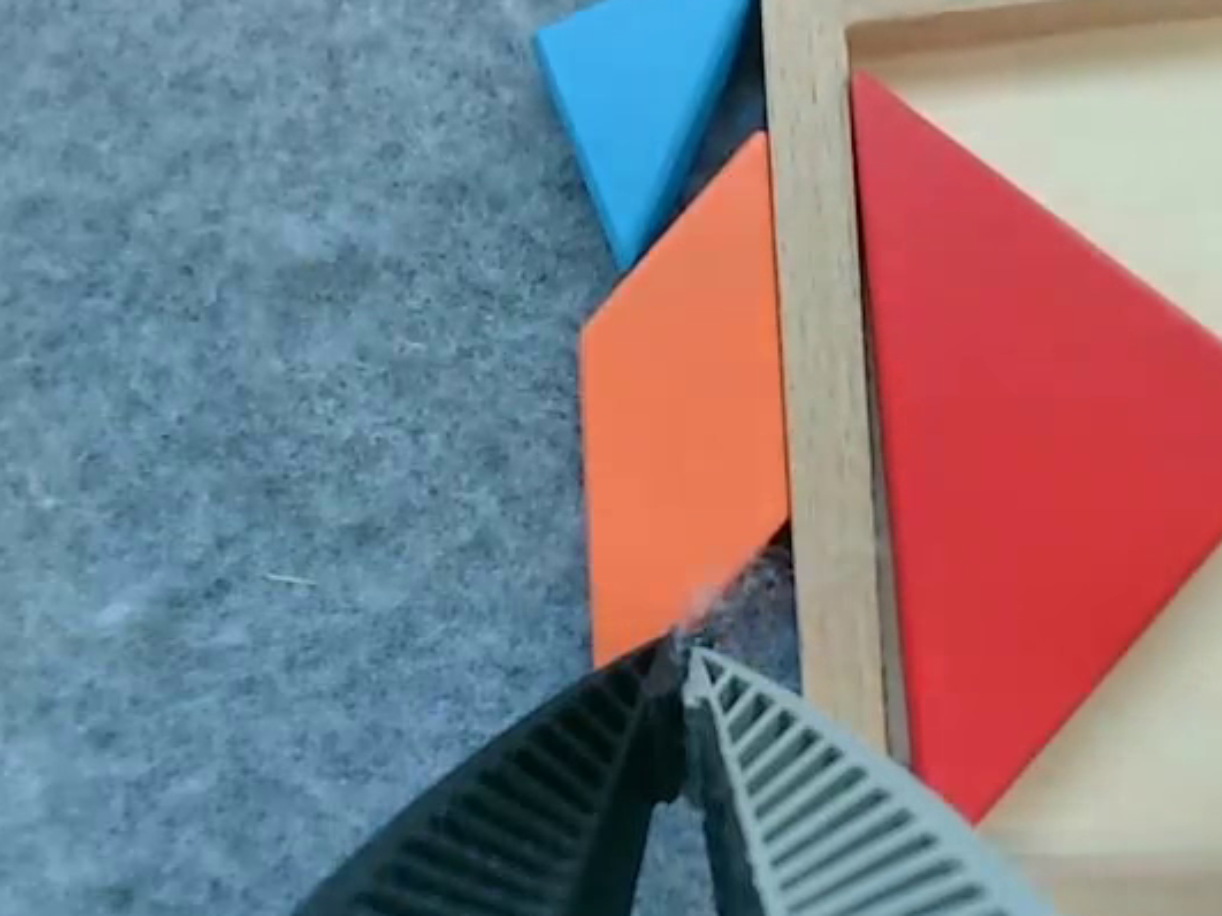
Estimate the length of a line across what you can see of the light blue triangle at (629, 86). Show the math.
Physical size ≈ 2.4 cm
Edges: (534, 50), (715, 119)
Apparent size = √((715 - 534)² + (119 - 50)²) = 194 px
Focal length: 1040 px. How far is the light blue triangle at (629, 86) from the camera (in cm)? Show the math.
Depth = focal length · physical size / apparent size = 1040 · 2.4 / 194 = 12.9 cm
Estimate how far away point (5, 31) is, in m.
0.147
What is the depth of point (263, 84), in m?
0.142
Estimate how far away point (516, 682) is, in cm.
13.3
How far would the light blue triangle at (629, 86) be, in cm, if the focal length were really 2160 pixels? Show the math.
Depth = focal length · physical size / apparent size = 2160 · 2.4 / 194 = 26.7 cm
